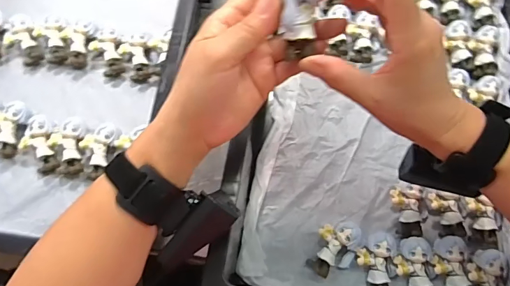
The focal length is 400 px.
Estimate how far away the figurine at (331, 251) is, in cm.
39.7
